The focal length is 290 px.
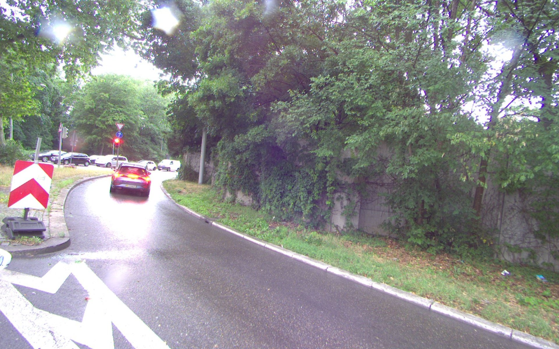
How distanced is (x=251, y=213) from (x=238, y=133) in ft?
9.58

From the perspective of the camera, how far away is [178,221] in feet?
31.0

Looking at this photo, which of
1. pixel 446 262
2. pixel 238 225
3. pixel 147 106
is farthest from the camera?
pixel 147 106

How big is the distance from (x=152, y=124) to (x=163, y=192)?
5190 cm

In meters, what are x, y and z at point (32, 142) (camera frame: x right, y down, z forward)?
(-40.96, -6.36, 47.32)

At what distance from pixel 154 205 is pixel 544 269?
1278cm

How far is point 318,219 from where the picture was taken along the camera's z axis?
9.57 metres

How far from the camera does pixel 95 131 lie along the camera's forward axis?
172 feet

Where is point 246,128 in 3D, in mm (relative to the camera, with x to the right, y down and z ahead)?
(-1277, -1907, 10638)

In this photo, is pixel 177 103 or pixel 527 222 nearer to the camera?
pixel 527 222

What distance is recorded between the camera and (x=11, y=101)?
59.7 ft

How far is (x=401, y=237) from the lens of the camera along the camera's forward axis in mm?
8743

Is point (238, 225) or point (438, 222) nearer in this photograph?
point (438, 222)

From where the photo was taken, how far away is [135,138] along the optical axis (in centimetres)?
6390

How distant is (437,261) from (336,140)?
3.78 meters

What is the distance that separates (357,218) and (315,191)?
5.62 ft

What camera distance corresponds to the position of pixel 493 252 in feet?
23.8

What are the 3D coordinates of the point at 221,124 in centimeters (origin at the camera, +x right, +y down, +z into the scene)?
(-219, -207, 1059)

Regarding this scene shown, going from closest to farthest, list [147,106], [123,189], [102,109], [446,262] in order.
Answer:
[446,262]
[123,189]
[102,109]
[147,106]

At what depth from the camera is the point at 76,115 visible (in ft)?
178

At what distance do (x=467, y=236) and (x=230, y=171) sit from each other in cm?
997

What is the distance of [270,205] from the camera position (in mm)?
10511

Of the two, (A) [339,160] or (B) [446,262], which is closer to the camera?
(B) [446,262]
